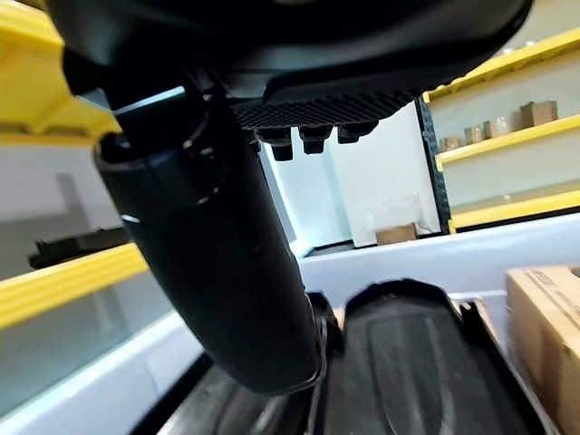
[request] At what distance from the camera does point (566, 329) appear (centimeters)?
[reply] approx. 19.3 cm
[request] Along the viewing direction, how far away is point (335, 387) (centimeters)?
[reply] approx. 22.5 cm
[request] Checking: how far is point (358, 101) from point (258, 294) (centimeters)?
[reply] approx. 5.8 cm
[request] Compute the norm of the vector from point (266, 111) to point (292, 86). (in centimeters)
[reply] approx. 1.3 cm
